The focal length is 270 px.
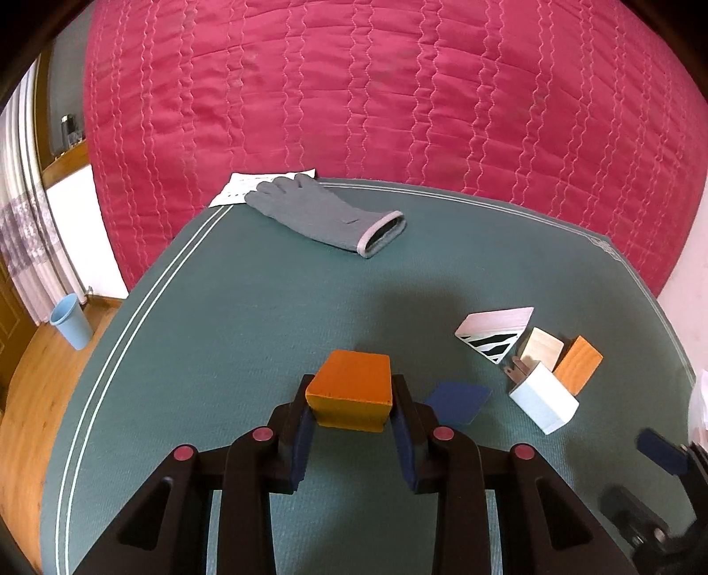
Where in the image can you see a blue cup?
(71,321)

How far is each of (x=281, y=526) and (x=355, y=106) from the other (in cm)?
47.9

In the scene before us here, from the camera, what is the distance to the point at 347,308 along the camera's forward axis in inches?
8.30

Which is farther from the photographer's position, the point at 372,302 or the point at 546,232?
the point at 546,232

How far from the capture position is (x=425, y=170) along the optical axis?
0.395 metres

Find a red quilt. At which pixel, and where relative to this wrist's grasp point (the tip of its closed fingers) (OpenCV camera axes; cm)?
[398,89], offset (6.5, -36.9, 17.6)

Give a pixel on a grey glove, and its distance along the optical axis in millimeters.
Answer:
[328, 217], 276 millimeters

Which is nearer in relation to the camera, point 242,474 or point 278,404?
point 242,474

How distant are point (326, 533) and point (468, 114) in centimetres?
51.4

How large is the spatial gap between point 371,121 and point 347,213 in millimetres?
197

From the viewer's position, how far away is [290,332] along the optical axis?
192 mm

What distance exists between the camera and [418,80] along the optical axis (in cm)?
29.3

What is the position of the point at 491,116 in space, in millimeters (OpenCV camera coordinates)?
(219, -314, 317)

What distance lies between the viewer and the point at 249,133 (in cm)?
35.5

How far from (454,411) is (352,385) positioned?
76 mm

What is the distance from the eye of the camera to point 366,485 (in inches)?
4.83

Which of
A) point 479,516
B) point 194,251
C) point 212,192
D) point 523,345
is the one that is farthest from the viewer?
point 212,192

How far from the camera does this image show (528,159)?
355 millimetres

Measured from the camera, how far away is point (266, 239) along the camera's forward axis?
27.4 cm

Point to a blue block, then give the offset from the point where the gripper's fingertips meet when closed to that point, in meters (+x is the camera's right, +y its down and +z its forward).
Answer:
(458, 400), offset (0.060, 0.018, 0.015)

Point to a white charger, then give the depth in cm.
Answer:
[542, 400], 13.3 cm

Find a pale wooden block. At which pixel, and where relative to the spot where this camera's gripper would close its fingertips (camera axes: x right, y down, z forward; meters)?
[541,347], offset (0.136, -0.008, 0.035)

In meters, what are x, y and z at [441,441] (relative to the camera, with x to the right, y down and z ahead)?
(0.026, 0.040, 0.074)
